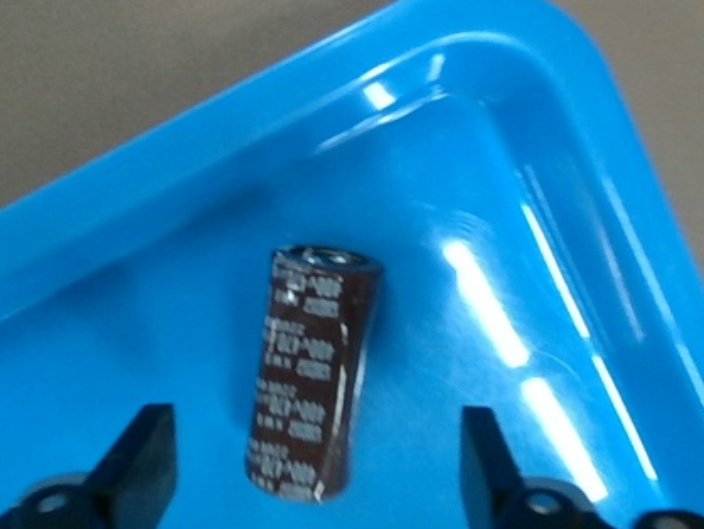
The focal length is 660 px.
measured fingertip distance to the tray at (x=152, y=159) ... 3.3 inches
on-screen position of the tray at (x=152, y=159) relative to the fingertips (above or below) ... above
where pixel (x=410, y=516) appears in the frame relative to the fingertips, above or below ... below
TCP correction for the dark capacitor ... 0.0 inches left and 0.9 inches up
